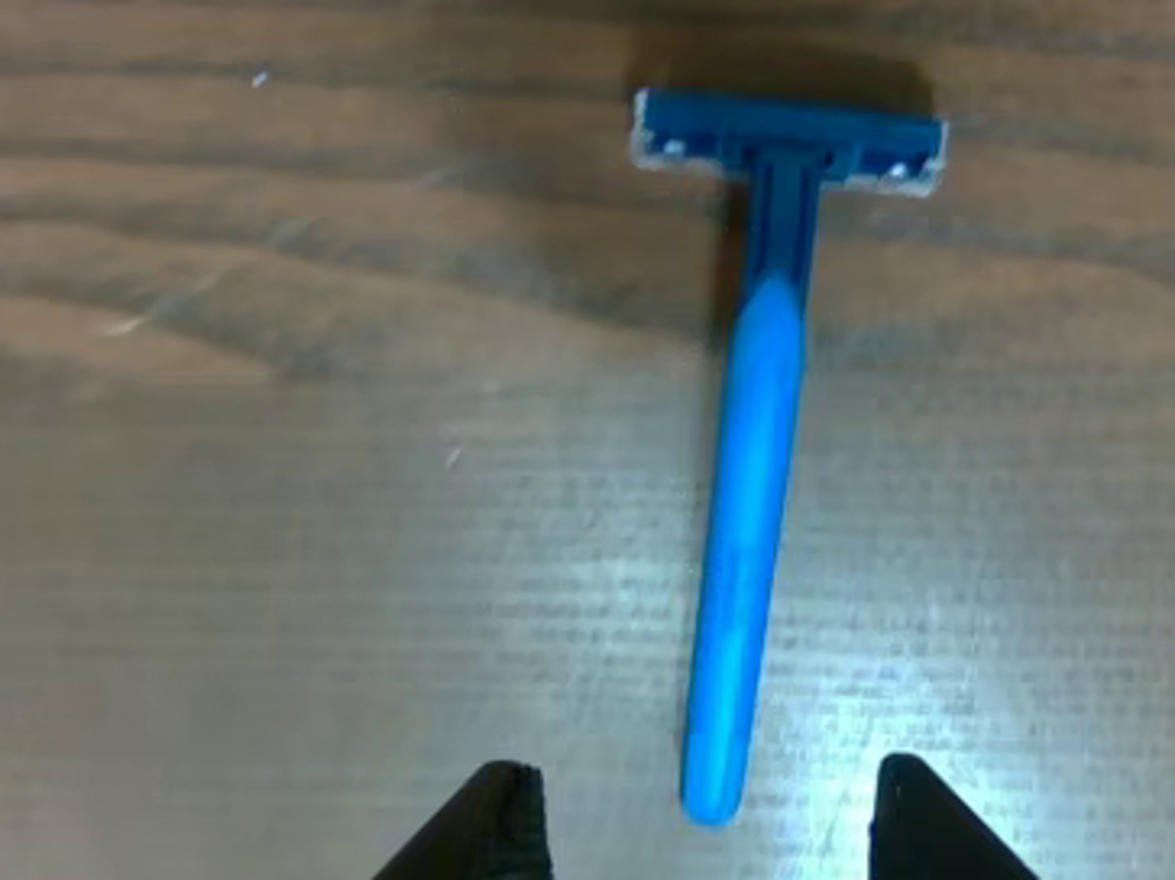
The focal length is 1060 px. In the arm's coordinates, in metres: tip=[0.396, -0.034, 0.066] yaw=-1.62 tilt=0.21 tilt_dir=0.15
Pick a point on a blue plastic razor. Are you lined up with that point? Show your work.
Blue plastic razor: at (794, 147)
Where the gripper would land: (692, 560)
Offset right in the picture ≈ 0.013 m
Offset up in the picture ≈ 0.059 m
Picture right, in the arm's axes = (cos(yaw), sin(yaw)) = (cos(-1.62), sin(-1.62)) = (-0.049, -0.999)
Picture up, in the arm's axes = (-sin(yaw), cos(yaw)) = (0.999, -0.049)
Move = offset right · picture right + offset up · picture up = 0.013 · (-0.049, -0.999) + 0.059 · (0.999, -0.049) = (0.058, -0.016) m
New position = tip + move = (0.396, -0.034) + (0.058, -0.016) = (0.454, -0.050) m
Distance to move = √(0.058² + (-0.016)²) = 0.060 m
Lined up (within 0.02 m)? 0.060 ≥ 0.02, so no
